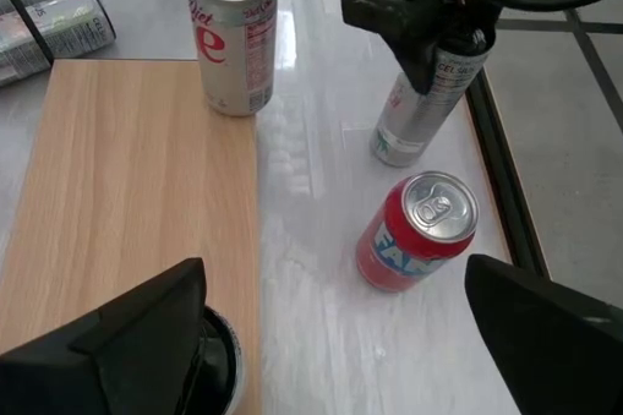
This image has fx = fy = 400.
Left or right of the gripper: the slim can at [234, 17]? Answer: Going by the photo, left.
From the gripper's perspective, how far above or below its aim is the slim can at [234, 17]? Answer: 3.4 inches up in the wrist view.
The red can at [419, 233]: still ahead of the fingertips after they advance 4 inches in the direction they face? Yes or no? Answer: Yes.
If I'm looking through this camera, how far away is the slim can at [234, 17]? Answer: About 10.8 inches from the camera.
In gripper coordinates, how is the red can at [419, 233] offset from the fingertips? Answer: You'd move 2.7 inches right, 1.9 inches down and 5.7 inches forward.
